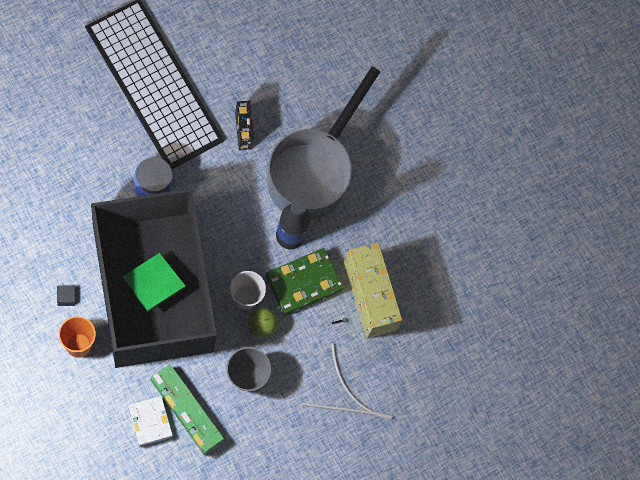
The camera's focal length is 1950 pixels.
Q1. How far back from the lens is the cup at <248, 369>?
A1. 3.95 meters.

Q2. Find the real distance, not the image one, between the spot at <354, 384> and the spot at <127, 58>.
A2. 0.83 meters.

Q3. How far off is the box at <372, 290> from whoever took this picture?
A3. 3.91 meters.

Q4. Work out how far the bottle at <293, 224> is from the camera's viewpoint.
A4. 3.87 meters.

